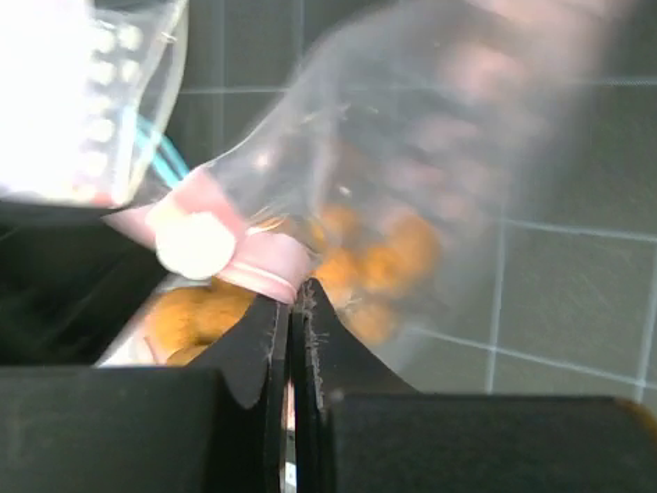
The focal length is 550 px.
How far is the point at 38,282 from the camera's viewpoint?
0.20 m

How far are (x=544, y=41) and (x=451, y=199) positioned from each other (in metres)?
0.14

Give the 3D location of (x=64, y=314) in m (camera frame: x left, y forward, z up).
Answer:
(0.103, 0.208, -0.026)

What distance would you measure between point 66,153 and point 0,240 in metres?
0.54

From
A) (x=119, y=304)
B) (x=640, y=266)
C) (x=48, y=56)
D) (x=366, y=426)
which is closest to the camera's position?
(x=366, y=426)

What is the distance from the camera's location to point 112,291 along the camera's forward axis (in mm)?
222

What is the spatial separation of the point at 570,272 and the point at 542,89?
0.463ft

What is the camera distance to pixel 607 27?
0.39m

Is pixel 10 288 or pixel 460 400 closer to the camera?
pixel 460 400

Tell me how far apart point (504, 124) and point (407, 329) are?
20.1 centimetres

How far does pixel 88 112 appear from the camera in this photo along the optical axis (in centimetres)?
66.2

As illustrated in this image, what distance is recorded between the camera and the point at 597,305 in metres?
0.42

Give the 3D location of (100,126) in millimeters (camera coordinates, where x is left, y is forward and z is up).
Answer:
(275, 639, 145)

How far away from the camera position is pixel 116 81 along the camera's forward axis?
2.123ft

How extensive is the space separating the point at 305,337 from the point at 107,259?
0.476 ft

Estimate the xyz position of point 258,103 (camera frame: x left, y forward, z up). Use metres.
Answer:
(0.073, 0.556, 0.148)

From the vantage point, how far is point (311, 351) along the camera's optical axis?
0.09 meters

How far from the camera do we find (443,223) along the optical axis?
1.539ft

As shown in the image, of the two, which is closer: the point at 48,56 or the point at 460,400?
the point at 460,400

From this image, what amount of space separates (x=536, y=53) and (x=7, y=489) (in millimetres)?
451

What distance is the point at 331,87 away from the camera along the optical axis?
0.51 meters

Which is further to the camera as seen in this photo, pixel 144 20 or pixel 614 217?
pixel 144 20

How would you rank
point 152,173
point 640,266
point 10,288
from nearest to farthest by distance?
point 10,288, point 640,266, point 152,173
